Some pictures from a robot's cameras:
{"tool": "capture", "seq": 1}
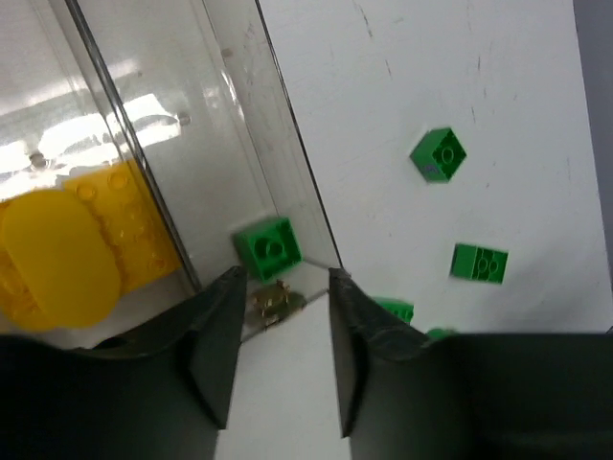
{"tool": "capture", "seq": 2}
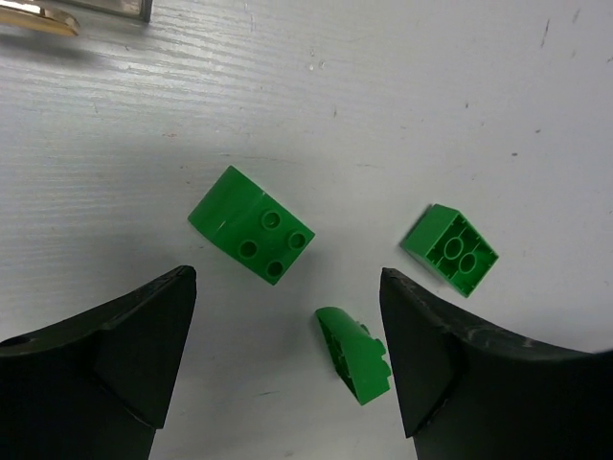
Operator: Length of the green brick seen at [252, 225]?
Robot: In real life, the green brick seen at [252, 225] is about 5.0 centimeters long.
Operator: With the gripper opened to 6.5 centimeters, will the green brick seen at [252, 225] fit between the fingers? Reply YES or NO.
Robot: YES
